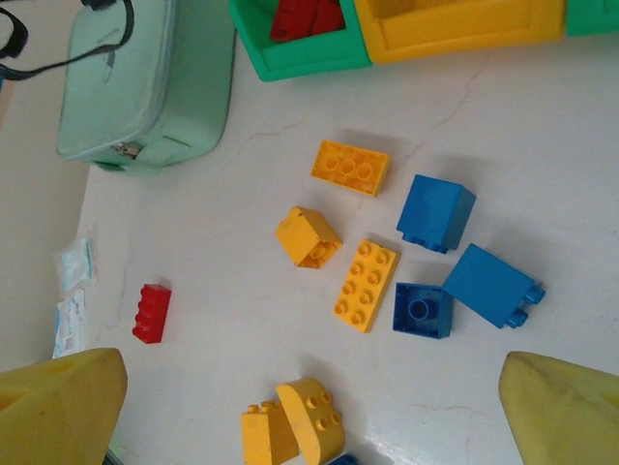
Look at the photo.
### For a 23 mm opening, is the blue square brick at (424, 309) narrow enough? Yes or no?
no

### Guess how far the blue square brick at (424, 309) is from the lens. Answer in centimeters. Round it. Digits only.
25

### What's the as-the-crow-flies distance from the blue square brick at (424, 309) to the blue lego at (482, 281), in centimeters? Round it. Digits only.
5

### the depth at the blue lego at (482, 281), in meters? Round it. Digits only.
0.21

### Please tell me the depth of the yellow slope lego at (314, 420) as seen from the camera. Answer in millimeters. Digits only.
271

